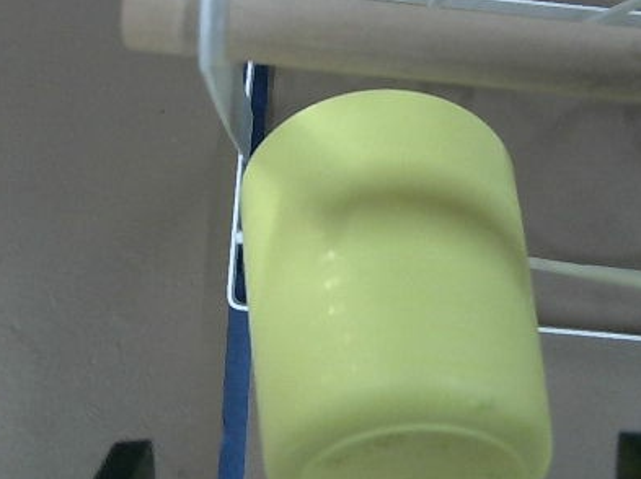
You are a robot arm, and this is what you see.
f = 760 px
How far away does the IKEA cup sit from the point where this was shot? Answer in a sentence.
Answer: The IKEA cup sits 150 mm from the camera.
How big is the sideways gap from the hand to the IKEA cup, and which way? Answer in a sentence.
Answer: Centering the tool tip on the IKEA cup calls for a sideways translation of 2 mm right.
